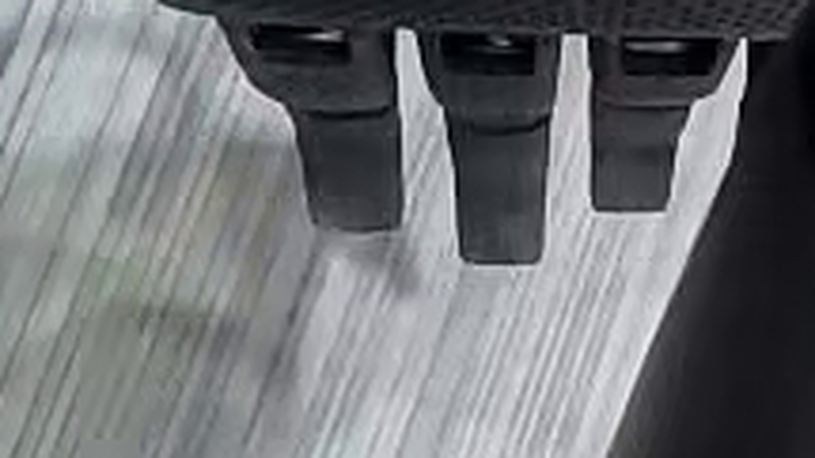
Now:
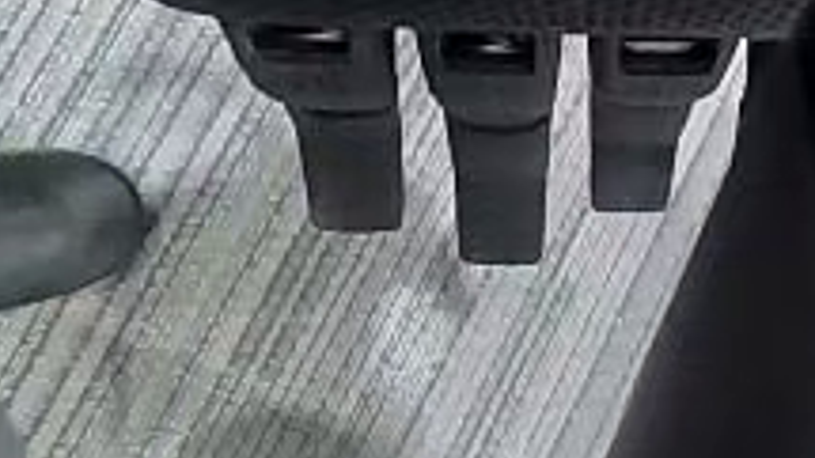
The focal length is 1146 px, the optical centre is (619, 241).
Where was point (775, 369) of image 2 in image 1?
on the gripper
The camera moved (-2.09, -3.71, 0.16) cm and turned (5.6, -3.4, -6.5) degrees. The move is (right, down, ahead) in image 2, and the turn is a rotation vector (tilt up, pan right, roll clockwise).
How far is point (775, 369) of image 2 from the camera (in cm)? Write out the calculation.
Match in image 1: it moves with the camera, so can't triangulate
Depth ≈ 6.9 cm
